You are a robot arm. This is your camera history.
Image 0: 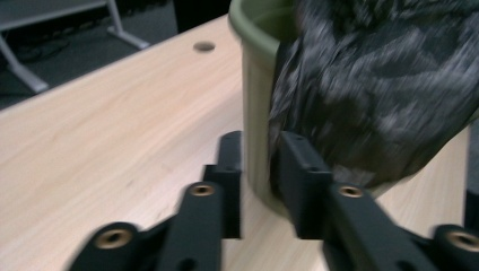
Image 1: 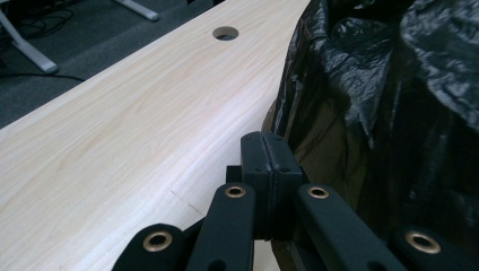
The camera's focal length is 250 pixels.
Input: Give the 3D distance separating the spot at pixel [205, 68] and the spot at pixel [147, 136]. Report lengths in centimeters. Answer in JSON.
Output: {"result_cm": 15.4}
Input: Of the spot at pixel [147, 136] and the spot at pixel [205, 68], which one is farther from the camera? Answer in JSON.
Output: {"result": "spot at pixel [205, 68]"}
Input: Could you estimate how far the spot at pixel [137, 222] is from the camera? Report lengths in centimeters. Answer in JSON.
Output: {"result_cm": 25.5}
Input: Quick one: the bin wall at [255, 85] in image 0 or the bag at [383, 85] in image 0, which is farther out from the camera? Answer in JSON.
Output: {"result": "bin wall"}
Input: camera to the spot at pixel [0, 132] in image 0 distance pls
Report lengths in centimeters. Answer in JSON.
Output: {"result_cm": 34.6}
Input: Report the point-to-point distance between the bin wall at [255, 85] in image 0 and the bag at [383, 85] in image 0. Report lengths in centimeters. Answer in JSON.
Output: {"result_cm": 8.8}
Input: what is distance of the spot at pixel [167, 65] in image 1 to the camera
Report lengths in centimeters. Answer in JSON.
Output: {"result_cm": 40.7}
